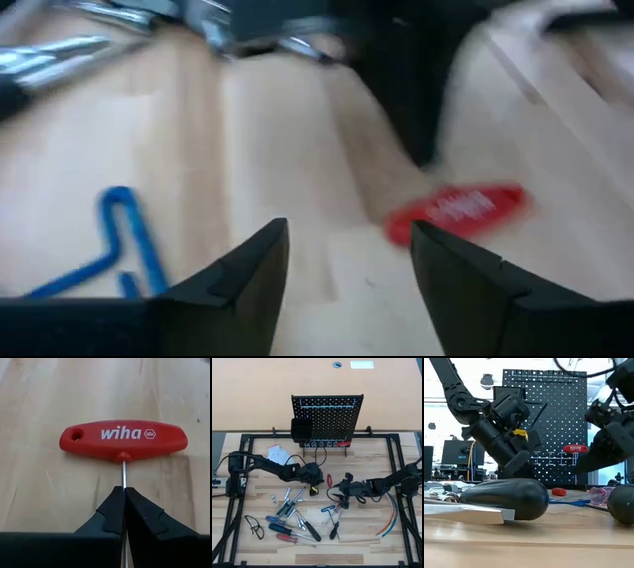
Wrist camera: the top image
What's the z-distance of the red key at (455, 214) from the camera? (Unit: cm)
16.6 cm.
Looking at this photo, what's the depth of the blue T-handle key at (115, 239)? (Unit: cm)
15.0 cm.
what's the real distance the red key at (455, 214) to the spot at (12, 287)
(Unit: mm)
207 mm.
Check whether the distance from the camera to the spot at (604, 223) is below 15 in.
Yes.
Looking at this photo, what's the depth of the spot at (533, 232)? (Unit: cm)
16.5 cm.
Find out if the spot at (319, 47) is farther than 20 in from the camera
No.
